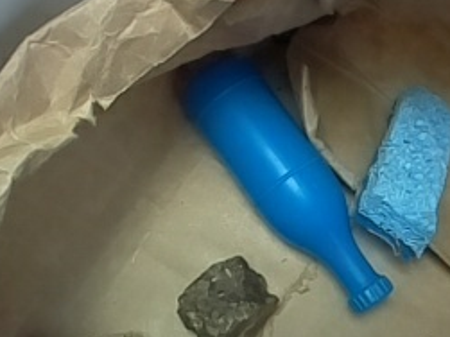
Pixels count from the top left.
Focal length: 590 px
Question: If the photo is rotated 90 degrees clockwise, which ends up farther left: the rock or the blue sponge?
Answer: The rock

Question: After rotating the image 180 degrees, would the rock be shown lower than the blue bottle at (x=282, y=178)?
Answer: No

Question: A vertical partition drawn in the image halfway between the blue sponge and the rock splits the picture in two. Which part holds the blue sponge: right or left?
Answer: Right

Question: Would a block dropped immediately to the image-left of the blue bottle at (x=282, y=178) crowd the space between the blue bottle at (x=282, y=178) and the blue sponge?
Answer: No

